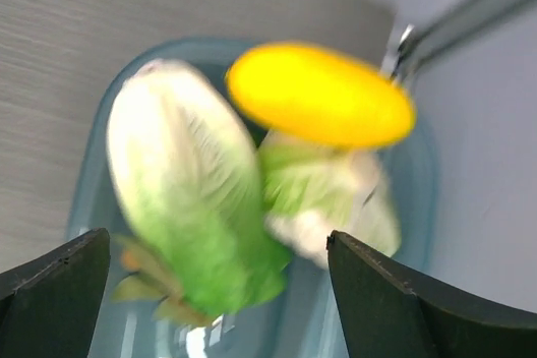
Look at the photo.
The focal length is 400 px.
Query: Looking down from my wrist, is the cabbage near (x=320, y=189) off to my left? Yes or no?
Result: no
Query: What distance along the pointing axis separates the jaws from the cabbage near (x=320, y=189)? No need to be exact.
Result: 9 cm
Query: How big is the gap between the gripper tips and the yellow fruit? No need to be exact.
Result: 13 cm
